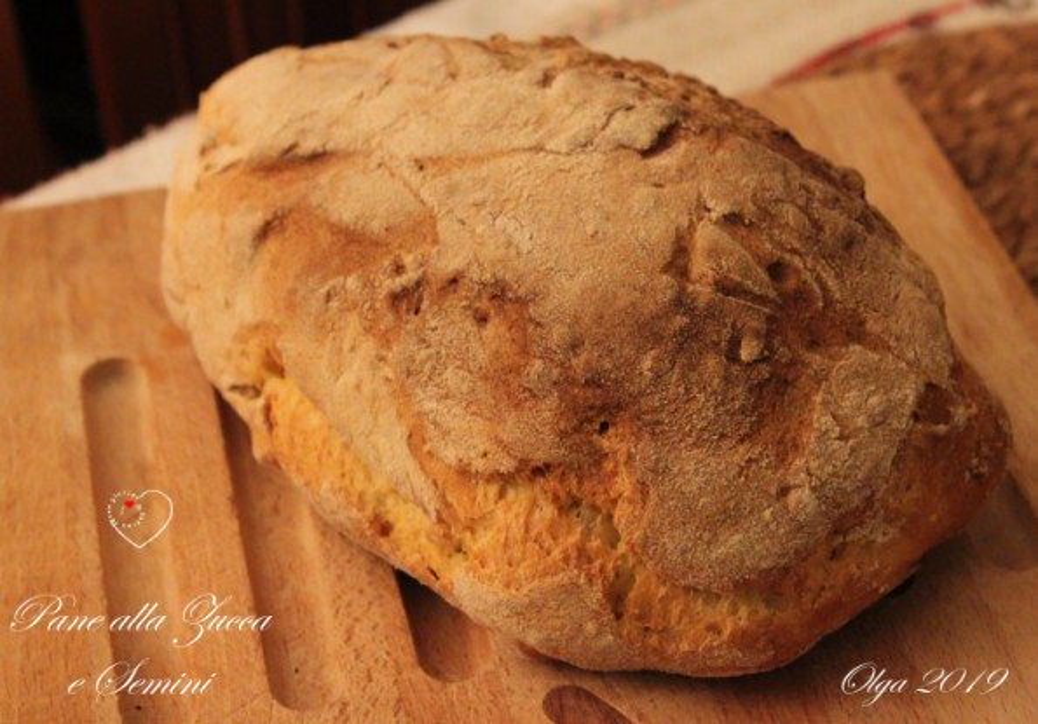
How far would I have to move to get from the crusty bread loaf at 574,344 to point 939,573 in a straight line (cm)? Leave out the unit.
14.2
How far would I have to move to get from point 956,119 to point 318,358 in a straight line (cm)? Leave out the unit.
33.9
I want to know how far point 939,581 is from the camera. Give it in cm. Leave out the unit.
67.2
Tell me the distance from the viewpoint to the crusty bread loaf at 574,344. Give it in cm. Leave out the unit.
62.5
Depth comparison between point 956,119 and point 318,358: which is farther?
point 956,119
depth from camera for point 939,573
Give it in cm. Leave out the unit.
67.5
